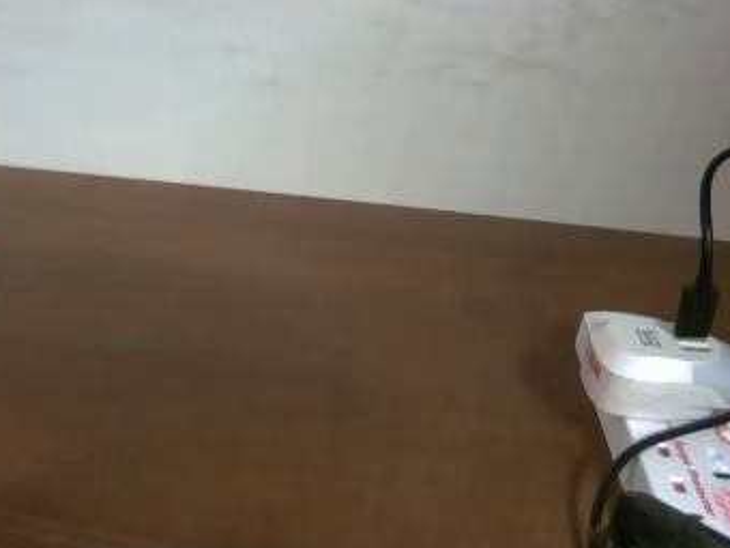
If someone viewed this photo upside down, would the white adapter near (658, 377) look lower than the socket strip to them? Yes
During a right-to-left gripper sweep in the camera's view, is the white adapter reached before or after the gripper's present spot? Before
Suppose two grippers wait at opposite side edges of the image. Which one, right or left, has the shorter reach to the white adapter? Right
